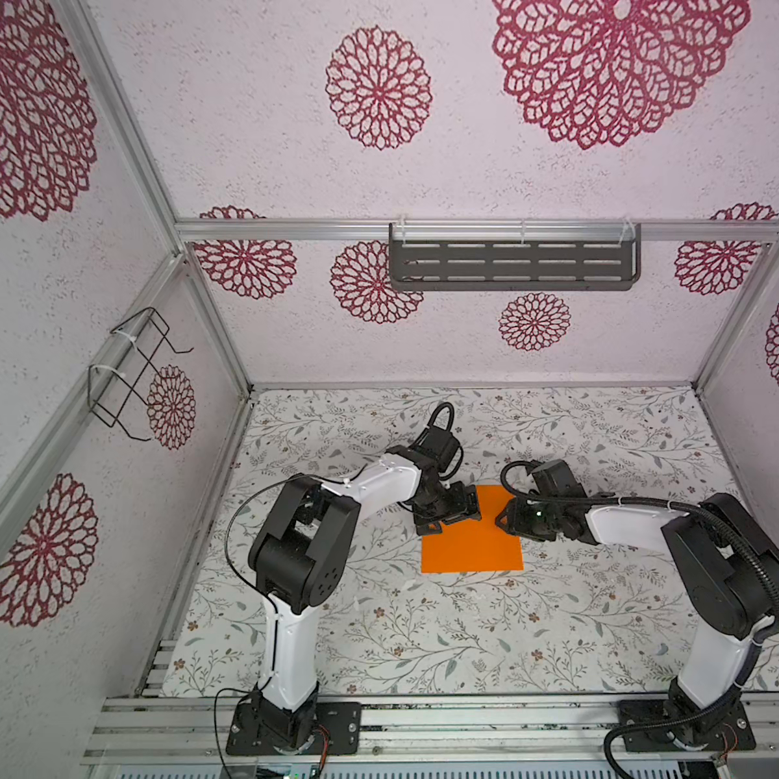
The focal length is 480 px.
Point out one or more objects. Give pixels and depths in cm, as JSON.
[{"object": "aluminium front rail frame", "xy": [119, 728], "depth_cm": 76.7}]
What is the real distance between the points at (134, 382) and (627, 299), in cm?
99.8
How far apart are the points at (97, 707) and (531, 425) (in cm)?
96.4
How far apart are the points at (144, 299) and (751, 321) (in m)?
1.25
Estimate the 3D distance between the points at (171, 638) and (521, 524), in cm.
65.9
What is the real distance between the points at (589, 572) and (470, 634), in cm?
25.8
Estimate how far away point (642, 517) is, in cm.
60.7
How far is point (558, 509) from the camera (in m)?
0.77
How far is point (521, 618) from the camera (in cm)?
86.8
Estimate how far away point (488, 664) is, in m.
0.82
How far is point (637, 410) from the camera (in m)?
1.20
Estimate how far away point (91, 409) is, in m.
0.70
